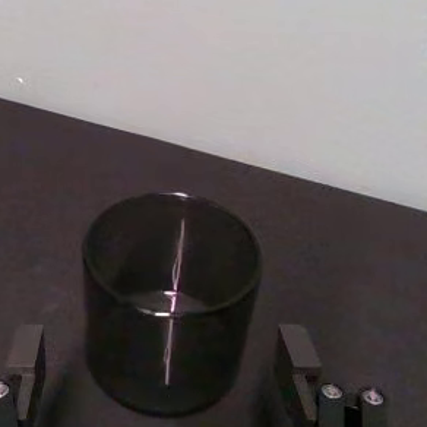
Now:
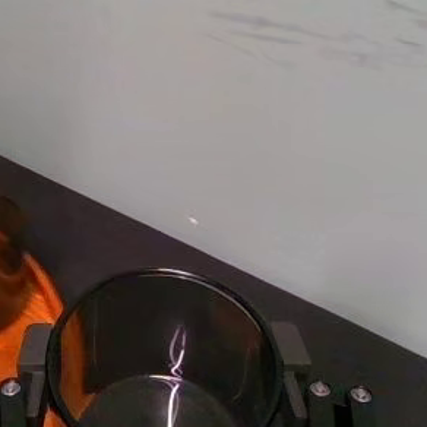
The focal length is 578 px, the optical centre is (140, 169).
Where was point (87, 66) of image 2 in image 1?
out of view
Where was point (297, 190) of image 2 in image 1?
[100, 24]
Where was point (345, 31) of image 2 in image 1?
out of view
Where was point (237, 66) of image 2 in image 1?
out of view
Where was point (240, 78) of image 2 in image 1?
out of view
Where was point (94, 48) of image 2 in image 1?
out of view
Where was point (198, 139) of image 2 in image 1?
out of view
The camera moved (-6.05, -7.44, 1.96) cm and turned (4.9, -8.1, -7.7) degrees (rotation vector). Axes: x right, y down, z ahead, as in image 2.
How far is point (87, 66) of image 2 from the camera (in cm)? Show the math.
Same point in image 1: out of view, so can't triangulate
Depth by eye ≈ 42.2 cm
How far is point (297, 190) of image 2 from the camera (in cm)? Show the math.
Same point in image 1: (100, 24)
Lens distortion: small
With the camera's turn undone = (100, 24) rotated by (-4.9, 8.1, 7.7) degrees = (198, 77)
Disparity in y = 77 - 190 = -113 px
Pixels from centre = 77 - 169 = -92 px
Depth = (focal length × move down - pixels from centre × move ahead) / disparity = (578 × (-7.44) - (-92) × 1.96) / (-113) = (-4300.32 - (-180.32)) / (-113) = -4120 / (-113) = 36.5 cm
